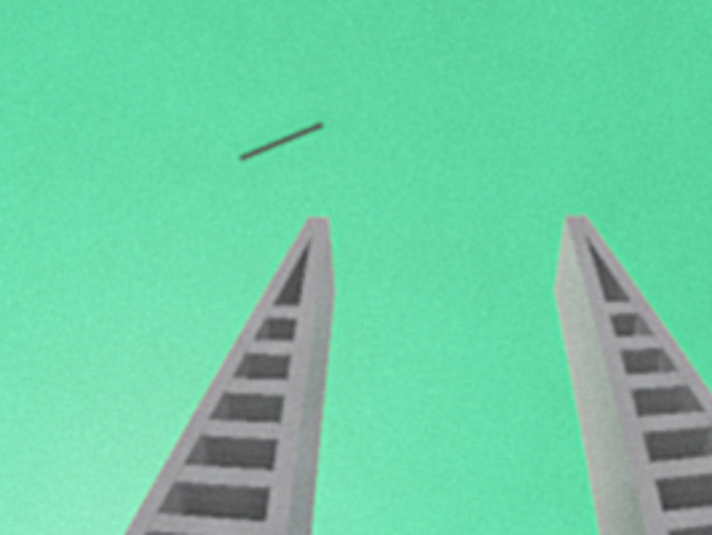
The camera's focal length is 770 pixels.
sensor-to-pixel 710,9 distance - 36.7 cm
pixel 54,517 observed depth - 42.5 cm
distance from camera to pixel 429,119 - 37.7 cm
